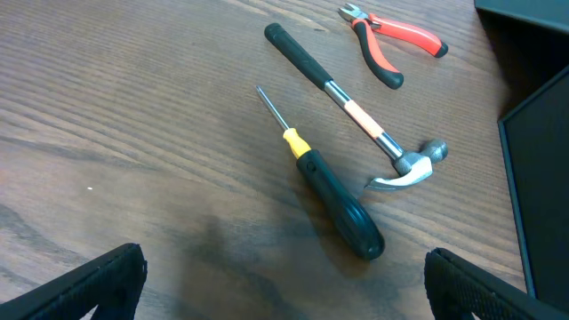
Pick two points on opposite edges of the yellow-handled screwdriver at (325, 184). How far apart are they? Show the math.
Actual size: about 15.1 cm
Opposite edges: (257, 86), (377, 257)
Size in pixels = sqrt((377 - 257)^2 + (257 - 86)^2) = 209 px
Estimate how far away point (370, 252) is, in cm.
16.6
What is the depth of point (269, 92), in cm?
23.1
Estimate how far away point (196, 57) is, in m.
0.241
